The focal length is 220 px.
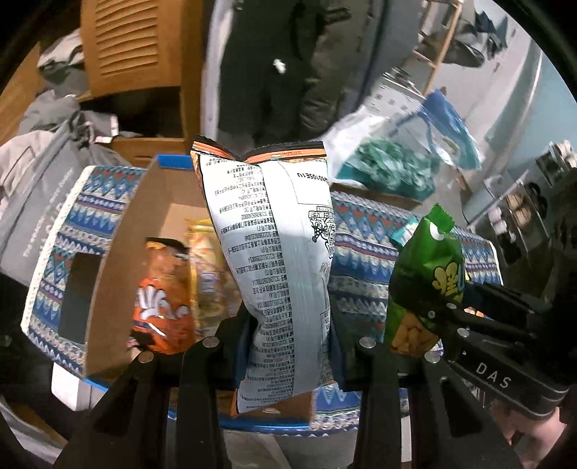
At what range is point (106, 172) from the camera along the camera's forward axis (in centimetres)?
33.8

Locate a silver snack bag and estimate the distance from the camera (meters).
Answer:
(274, 253), 0.087 meters

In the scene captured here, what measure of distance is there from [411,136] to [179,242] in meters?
0.627

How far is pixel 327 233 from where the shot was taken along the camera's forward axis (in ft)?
0.325

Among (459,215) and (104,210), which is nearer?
(104,210)

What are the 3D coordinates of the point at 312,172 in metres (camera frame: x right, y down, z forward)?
(0.013, -0.036, 0.110)

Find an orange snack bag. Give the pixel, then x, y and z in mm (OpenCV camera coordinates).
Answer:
(162, 299), at (-146, 67, 224)

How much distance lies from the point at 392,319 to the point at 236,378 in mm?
121

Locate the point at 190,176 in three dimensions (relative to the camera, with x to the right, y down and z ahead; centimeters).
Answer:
(-14.6, -10.1, 30.2)

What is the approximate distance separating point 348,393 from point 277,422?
14.7 cm

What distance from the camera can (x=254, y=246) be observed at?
0.087m

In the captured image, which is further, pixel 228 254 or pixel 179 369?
pixel 228 254

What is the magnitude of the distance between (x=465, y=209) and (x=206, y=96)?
1.636 meters

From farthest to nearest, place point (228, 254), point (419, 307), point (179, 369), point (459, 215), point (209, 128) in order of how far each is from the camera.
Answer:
point (459, 215)
point (209, 128)
point (419, 307)
point (228, 254)
point (179, 369)

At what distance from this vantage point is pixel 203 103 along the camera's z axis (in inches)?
20.88

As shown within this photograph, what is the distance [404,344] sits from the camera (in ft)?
0.425

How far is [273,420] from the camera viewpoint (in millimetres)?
155

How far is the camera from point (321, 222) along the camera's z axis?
9.9 centimetres

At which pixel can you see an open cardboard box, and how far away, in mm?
[119,253], 206 mm

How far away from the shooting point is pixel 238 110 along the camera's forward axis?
0.465 m

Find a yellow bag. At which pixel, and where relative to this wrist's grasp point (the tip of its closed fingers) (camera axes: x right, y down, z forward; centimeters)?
(213, 274), offset (-8.6, 0.2, 11.4)
